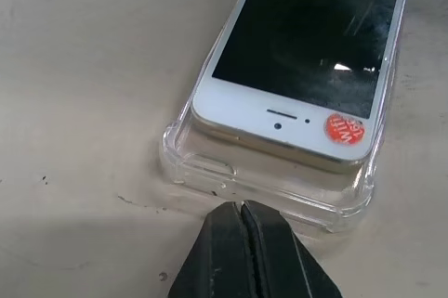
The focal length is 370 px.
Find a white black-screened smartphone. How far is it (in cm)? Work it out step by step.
Pixel: (306, 55)
Edge pixels: (218, 40), (390, 74)
Size in the image = √((390 − 218)² + (74 − 40)²) = 175 px
Physical size ≈ 5.5 cm
Distance = focal length × physical size ÷ size in the image = 370 × 5.5 ÷ 175 = 11.6 cm
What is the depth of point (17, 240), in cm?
10.2
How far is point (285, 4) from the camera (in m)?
0.126
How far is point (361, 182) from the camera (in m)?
0.104
